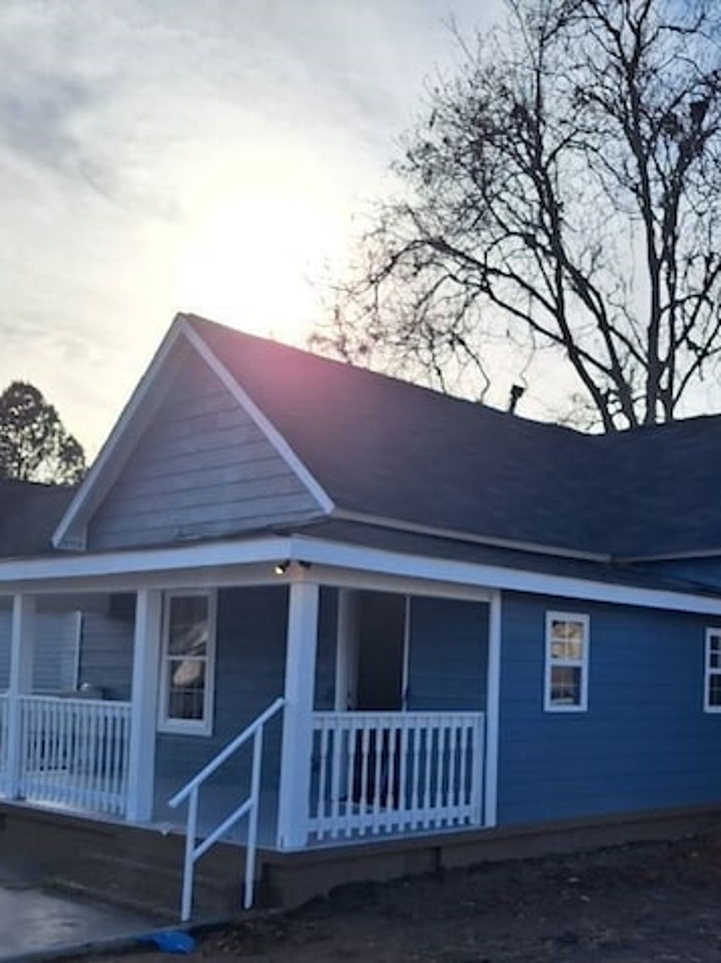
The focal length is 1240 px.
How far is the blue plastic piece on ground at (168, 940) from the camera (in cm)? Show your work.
Endpoints: (147, 939), (195, 943)
Actual size ≈ 32.0 cm
Size in pixels = √((195 − 147)² + (943 − 939)²) = 48 px
Depth = focal length × actual size ÷ size in pixels = 1240 × 32.0 ÷ 48 = 826.7 cm
